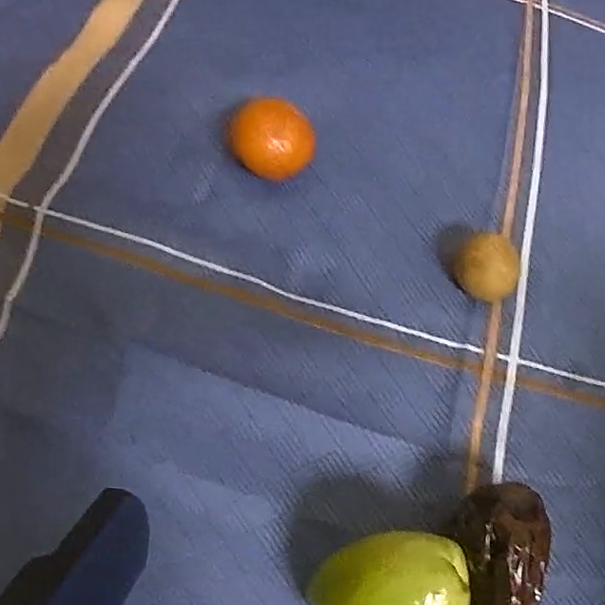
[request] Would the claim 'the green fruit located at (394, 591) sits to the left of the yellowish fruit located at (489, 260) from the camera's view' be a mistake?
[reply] no
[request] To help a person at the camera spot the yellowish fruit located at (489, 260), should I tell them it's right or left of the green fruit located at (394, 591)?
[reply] right
